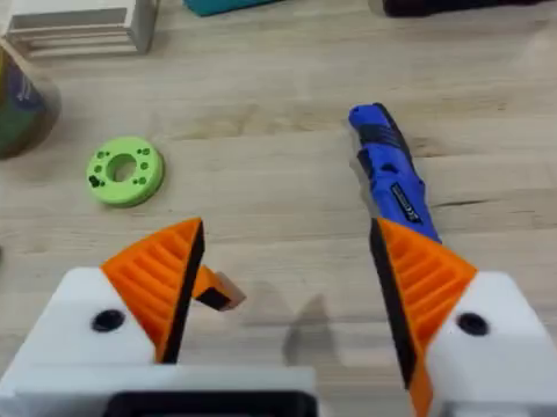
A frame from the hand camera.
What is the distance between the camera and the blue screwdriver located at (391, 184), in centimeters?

43.5 cm

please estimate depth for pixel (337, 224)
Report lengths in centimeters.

46.9 cm

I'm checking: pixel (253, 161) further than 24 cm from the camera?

yes

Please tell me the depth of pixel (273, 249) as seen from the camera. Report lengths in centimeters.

46.8 cm

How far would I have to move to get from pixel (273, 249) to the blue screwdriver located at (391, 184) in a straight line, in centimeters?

14.4 cm

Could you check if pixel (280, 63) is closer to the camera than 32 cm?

no

